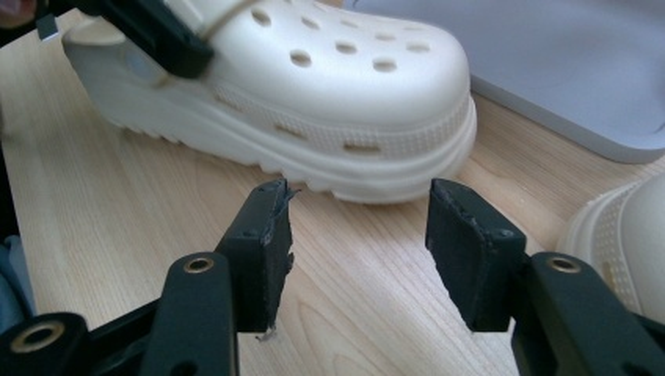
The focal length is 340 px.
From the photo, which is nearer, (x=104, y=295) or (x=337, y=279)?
(x=337, y=279)

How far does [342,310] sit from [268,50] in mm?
126

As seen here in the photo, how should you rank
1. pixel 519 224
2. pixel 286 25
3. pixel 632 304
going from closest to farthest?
pixel 632 304
pixel 286 25
pixel 519 224

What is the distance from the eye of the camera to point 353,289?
17.3cm

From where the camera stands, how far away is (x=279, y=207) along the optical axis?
86 millimetres

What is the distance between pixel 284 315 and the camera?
0.566 ft

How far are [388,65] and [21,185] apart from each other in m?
0.29

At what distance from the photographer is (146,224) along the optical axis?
8.57 inches

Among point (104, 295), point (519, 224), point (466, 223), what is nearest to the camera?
point (466, 223)

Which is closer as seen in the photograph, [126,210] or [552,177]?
[552,177]

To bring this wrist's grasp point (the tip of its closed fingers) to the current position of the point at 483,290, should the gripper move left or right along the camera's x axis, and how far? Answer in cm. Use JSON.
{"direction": "right", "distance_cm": 2.4}

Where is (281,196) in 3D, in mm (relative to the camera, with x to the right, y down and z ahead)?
(-13, 2, 91)

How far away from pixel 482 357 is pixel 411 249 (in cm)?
5.7

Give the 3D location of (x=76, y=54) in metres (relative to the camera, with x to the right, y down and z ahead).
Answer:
(-0.145, -0.076, 0.191)

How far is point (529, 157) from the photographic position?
192 millimetres

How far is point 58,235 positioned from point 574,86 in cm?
33.9

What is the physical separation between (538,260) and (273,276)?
0.06 meters

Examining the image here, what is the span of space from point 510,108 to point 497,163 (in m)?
0.04

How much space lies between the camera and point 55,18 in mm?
392

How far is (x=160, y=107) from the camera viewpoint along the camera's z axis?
0.629 ft

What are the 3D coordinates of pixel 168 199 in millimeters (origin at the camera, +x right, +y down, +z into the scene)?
(-108, 8, 225)

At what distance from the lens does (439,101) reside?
143mm

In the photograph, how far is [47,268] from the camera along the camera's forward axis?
215mm

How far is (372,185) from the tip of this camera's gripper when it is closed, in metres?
0.05

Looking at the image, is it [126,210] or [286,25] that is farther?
[126,210]

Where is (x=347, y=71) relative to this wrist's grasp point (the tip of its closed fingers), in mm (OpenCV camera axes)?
(-2, -55, 29)

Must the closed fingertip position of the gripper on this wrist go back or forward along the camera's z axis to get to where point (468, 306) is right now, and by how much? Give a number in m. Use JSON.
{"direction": "back", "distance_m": 0.034}
